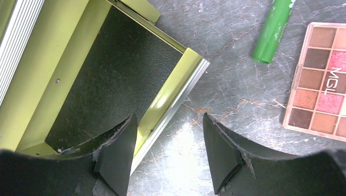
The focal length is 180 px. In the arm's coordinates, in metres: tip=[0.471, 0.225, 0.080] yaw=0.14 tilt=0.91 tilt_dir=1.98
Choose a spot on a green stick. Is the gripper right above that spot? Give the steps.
Green stick: at (271, 30)
Going straight down, the gripper lands at: (170, 118)
Gap right in the picture ≈ 0.084 m
Gap up in the picture ≈ 0.079 m
Picture right, in the arm's axes = (cos(yaw), sin(yaw)) = (cos(0.14), sin(0.14)) = (0.990, 0.140)
Picture up, in the arm's axes = (-sin(yaw), cos(yaw)) = (-0.140, 0.990)
Move = gap right × picture right + gap up × picture up = 0.084 × (0.990, 0.140) + 0.079 × (-0.140, 0.990) = (0.072, 0.090) m
New position = tip + move = (0.471, 0.225) + (0.072, 0.090) = (0.543, 0.315) m
Length of the move = √(0.072² + 0.090²) = 0.115 m
Lined up (within 0.02 m)? 0.115 ≥ 0.02, so no
